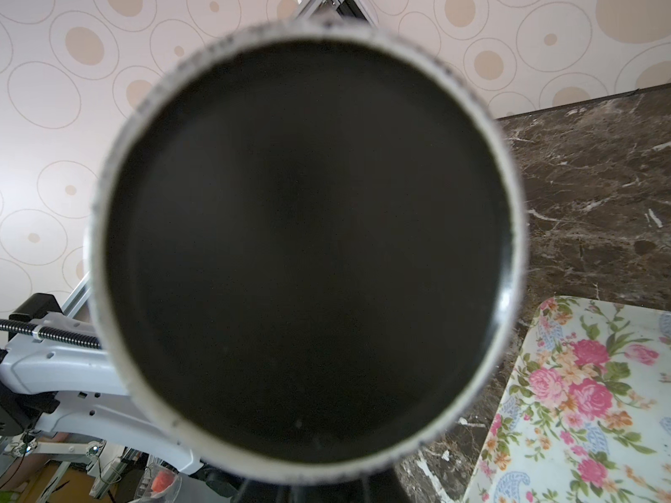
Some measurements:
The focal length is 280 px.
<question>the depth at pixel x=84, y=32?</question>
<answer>48.9 centimeters</answer>
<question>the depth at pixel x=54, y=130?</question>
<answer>50.2 centimeters</answer>
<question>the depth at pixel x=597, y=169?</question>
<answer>38.3 centimeters</answer>
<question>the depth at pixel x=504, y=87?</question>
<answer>57.0 centimeters</answer>
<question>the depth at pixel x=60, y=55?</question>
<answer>48.4 centimeters</answer>
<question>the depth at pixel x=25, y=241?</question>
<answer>52.1 centimeters</answer>
